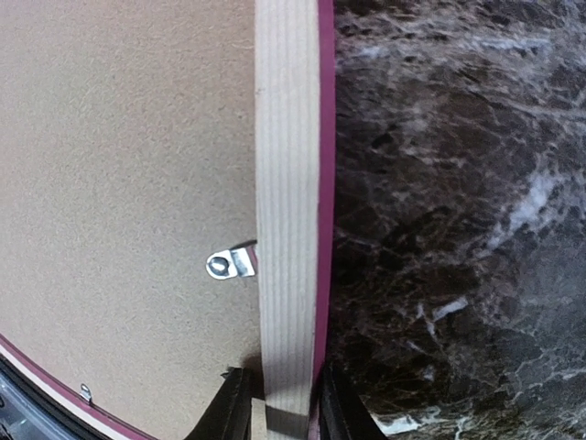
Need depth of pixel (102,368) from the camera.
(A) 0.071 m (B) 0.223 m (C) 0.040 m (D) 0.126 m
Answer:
D
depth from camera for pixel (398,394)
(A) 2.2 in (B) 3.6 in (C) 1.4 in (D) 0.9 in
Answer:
B
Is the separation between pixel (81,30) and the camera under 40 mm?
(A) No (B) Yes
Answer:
A
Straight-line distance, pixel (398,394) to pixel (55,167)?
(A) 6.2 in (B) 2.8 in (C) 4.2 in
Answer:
A
